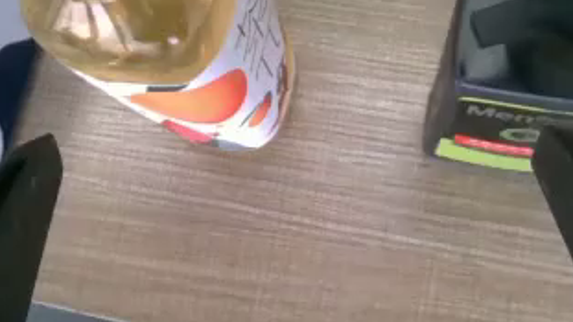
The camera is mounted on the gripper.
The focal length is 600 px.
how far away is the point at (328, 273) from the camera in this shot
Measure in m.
About 0.278 meters.

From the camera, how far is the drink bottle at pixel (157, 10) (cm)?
About 15.3 centimeters.

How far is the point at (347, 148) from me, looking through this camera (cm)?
About 29.0 centimeters.

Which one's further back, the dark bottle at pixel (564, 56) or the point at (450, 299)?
The point at (450, 299).

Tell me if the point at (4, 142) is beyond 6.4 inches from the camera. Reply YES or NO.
YES.

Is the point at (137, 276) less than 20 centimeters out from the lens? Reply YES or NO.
NO.

